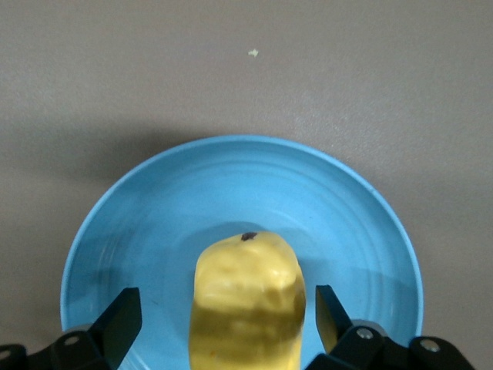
In the pointing direction, the distance still to close between the jaws and the plate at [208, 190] is 0.011 metres.
The lateral and vertical move bringing the gripper in line with the plate is 0.012 metres to the left and 0.056 metres up.
